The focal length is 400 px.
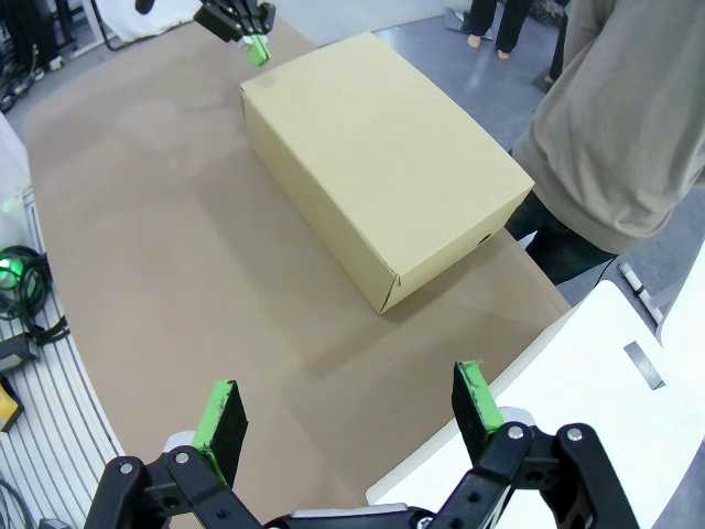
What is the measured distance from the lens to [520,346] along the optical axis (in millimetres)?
480

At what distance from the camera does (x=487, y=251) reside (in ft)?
1.750

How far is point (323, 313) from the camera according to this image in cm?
48.1

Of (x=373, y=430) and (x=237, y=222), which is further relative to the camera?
(x=237, y=222)

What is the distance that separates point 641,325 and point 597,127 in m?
0.332

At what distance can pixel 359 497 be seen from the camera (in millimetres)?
395

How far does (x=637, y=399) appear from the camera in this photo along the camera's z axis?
14.11 inches

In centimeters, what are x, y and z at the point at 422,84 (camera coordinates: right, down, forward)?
(9.2, -25.0, 48.4)

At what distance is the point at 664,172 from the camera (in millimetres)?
464

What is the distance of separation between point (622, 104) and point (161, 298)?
696 millimetres

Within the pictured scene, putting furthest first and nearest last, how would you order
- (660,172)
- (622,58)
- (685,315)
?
(685,315) → (660,172) → (622,58)

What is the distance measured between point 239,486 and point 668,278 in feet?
6.417

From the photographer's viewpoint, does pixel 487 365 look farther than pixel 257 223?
No

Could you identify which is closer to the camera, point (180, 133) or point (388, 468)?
point (388, 468)

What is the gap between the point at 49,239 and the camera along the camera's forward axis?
490 mm

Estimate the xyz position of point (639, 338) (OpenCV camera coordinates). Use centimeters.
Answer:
(31.9, 7.3, 36.0)

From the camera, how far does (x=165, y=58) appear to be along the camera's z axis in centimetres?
66.8

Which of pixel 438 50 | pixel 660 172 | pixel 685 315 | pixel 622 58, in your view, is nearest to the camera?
pixel 622 58

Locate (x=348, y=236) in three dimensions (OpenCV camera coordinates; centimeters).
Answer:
(-0.5, -3.9, 42.7)

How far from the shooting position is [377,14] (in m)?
2.276

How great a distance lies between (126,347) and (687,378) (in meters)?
0.840

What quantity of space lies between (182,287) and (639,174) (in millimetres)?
686

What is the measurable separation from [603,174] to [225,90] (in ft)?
2.169
